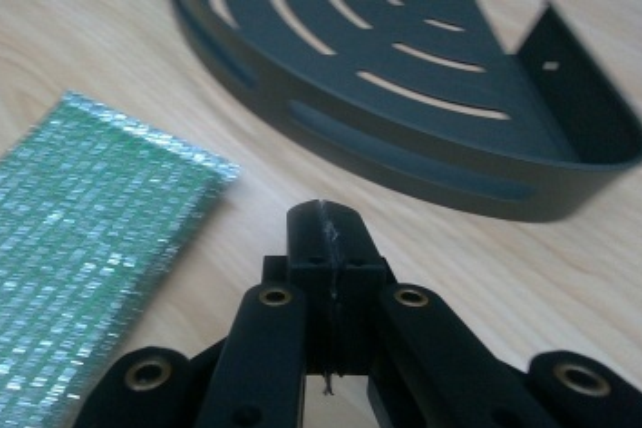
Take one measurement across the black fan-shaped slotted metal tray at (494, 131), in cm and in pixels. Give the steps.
Actual size ≈ 18.9 cm
Edges: (229, 88), (637, 122)
Size in the image = sqrt((637 - 229)^2 + (122 - 88)^2) = 409 px
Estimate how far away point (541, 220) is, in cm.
18.7
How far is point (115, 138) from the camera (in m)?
0.166
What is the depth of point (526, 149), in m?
0.212
